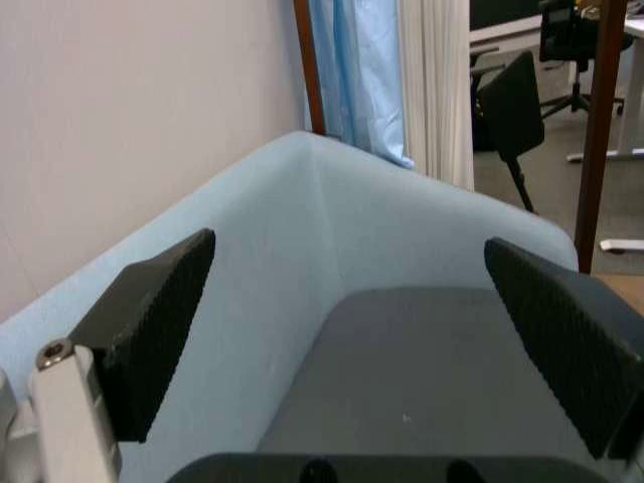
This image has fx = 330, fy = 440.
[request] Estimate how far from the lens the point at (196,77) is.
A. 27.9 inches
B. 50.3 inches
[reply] A
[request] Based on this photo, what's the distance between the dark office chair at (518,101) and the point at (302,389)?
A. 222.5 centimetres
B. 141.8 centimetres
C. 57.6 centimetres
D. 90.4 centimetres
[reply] B
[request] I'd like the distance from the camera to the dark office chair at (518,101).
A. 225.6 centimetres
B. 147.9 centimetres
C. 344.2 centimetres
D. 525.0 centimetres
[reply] B
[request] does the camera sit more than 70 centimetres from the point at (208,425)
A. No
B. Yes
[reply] A
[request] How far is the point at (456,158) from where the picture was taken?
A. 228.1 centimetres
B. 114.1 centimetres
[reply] B
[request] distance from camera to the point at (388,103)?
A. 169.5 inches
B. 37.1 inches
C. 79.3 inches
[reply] B
